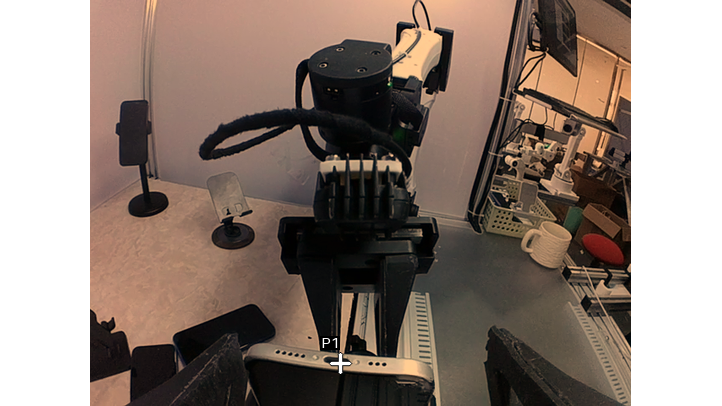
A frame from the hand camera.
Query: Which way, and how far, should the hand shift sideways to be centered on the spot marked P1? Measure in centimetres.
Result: 1 cm to the left
